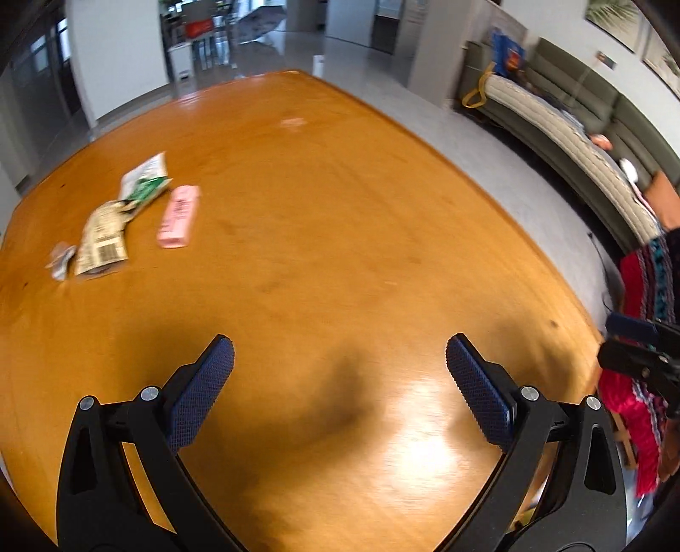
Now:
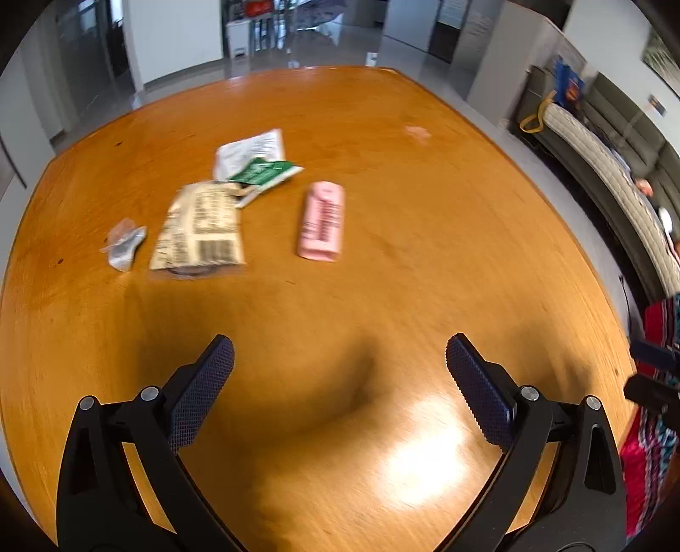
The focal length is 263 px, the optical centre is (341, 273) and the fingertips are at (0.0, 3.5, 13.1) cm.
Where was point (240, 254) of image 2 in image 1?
[123, 252]
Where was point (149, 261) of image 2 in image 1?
[75, 269]
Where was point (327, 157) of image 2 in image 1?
[200, 164]
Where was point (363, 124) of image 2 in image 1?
[241, 128]
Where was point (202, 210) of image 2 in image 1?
[99, 225]
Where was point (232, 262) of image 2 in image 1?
[119, 259]
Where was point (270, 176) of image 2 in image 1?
[149, 191]
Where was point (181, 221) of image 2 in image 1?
[89, 235]
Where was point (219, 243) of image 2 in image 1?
[110, 246]
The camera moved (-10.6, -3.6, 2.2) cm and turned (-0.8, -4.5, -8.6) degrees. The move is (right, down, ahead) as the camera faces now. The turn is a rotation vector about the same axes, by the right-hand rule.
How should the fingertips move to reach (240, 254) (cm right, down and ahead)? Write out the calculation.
In image 1: (123, 252)
Lens distortion: too large to triangulate
Estimated depth ≈ 16.2 cm
Right of the camera ≈ -6.6 cm
Down from the camera ≈ -1.3 cm
Offset = (right, down, depth) - fingertips = (-6.6, -1.3, 16.2) - (0.0, 3.5, 13.1) = (-6.6, -4.8, 3.1) cm
Between the fingers? no
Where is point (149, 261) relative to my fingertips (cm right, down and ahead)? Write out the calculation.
In image 1: (75, 269)
Lens distortion: too large to triangulate
Estimated depth ≈ 15.7 cm
Right of the camera ≈ -14.2 cm
Down from the camera ≈ -0.9 cm
Offset = (right, down, depth) - fingertips = (-14.2, -0.9, 15.7) - (0.0, 3.5, 13.1) = (-14.2, -4.4, 2.6) cm
Between the fingers? no
